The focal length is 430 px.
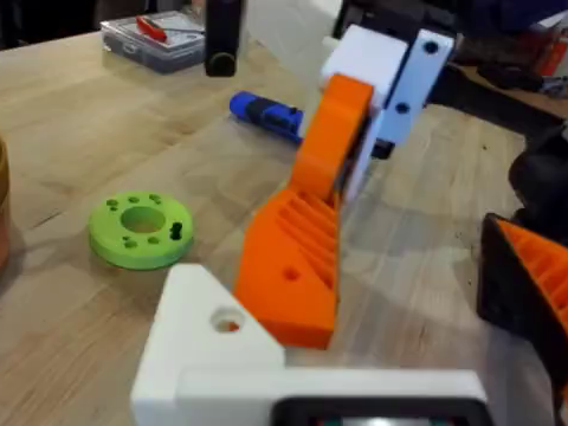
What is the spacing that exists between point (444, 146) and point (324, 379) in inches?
28.20

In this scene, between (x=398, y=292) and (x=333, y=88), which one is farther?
(x=398, y=292)

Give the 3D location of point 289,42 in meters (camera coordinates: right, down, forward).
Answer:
(0.004, -0.120, 0.303)

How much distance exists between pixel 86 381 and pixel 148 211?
0.540 feet

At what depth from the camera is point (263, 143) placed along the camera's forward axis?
1.934ft

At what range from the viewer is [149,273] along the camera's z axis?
0.36 meters

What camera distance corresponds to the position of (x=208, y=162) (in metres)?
0.52

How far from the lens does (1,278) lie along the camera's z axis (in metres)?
0.32

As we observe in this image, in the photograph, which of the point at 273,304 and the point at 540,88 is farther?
the point at 540,88

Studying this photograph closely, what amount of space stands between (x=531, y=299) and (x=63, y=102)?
572mm

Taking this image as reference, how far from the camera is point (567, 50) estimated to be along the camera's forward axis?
1.84 m

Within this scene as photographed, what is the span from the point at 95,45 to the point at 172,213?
0.47 meters

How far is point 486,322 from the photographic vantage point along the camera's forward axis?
1.361 feet

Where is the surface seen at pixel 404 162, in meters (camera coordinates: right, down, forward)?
(0.180, -0.075, 0.648)

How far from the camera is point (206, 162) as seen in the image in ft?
1.70

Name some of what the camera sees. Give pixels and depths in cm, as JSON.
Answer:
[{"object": "holder", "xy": [218, 334], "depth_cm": 10.5}, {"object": "screwdriver", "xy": [266, 115], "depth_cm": 59.7}]

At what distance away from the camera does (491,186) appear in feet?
2.15

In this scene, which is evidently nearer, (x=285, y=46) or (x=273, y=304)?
(x=273, y=304)
